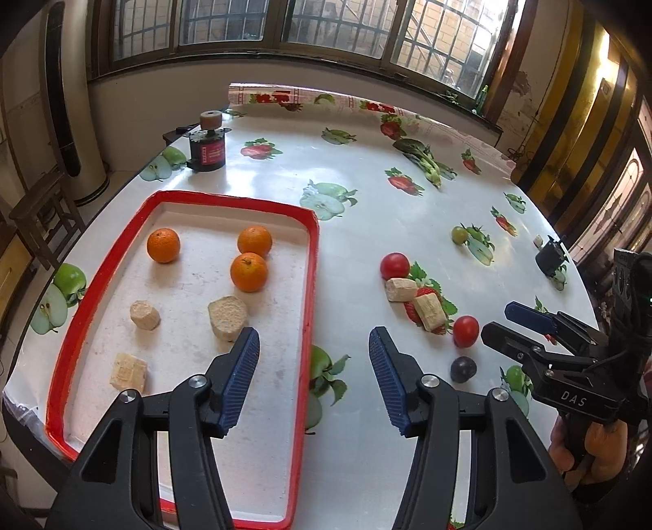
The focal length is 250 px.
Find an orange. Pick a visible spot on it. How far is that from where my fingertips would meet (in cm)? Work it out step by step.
Where the fingertips would meet: pixel (312, 333), depth ~ 13.1 cm
Orange: pixel (247, 267), depth ~ 21.3 cm
Ahead = object depth - fingertip depth = 21.3 - 13.1 = 8.2 cm
Right of the fingertips ~ -5.6 cm
Down from the fingertips ~ -3.5 cm
Straight-line distance = sqrt(ahead**2 + right**2 + down**2) = sqrt(8.2**2 + (-5.6)**2 + (-3.5)**2) = 10.5 cm
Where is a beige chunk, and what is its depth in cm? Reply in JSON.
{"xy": [227, 313], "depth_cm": 18.3}
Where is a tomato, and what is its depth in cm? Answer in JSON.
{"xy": [465, 328], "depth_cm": 22.0}
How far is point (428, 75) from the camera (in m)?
1.055
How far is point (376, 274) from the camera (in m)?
0.274
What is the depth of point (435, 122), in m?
0.533
